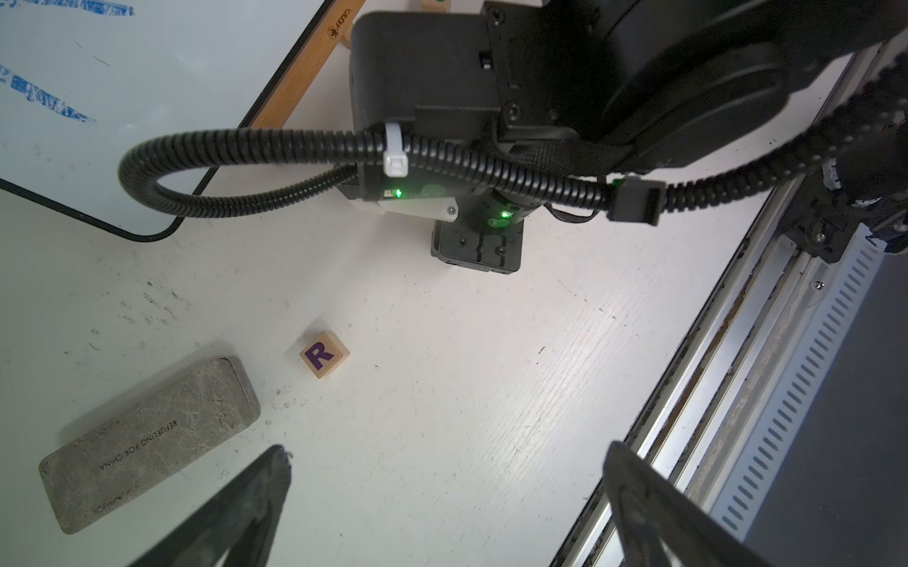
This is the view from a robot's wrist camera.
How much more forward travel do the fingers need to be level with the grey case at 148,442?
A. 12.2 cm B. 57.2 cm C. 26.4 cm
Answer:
A
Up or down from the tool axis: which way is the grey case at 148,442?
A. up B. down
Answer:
B
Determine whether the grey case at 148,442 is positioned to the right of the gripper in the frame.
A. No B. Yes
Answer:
A
